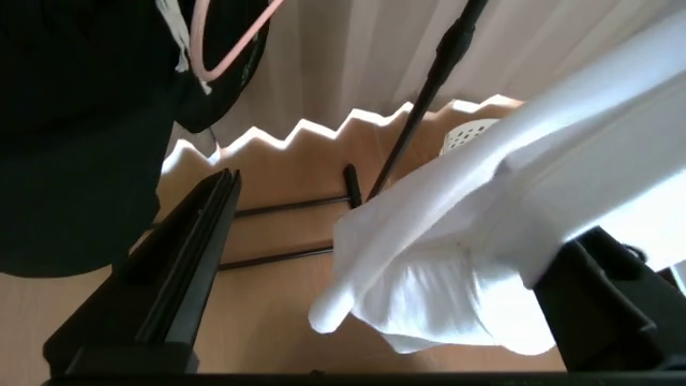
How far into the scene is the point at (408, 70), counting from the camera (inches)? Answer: Depth: 43.3 inches.
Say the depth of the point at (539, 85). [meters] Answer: 1.300 meters, roughly.
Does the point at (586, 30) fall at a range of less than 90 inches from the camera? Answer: Yes
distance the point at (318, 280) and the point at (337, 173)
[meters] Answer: Around 0.389 meters, point to point.
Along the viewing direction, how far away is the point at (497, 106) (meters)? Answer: It's 1.395 meters away.
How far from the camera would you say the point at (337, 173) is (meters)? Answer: Close to 1.279 meters.
